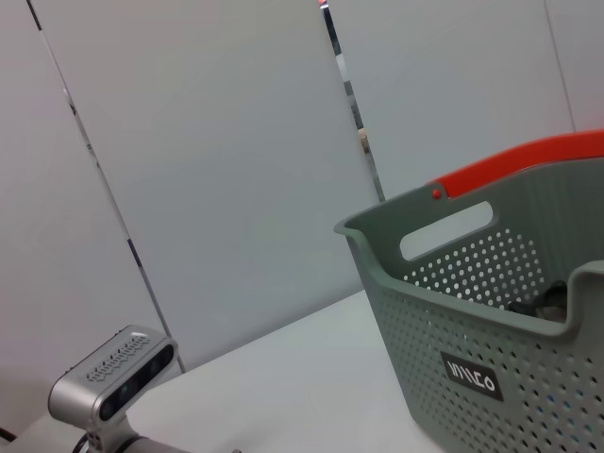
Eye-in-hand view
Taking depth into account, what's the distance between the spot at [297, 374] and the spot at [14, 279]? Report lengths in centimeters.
41.6
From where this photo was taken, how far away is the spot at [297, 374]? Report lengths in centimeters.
70.0
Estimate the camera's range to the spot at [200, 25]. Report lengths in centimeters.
82.4
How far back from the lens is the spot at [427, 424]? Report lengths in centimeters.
47.0
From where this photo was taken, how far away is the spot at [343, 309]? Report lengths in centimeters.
87.0
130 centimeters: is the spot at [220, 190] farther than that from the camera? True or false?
False.
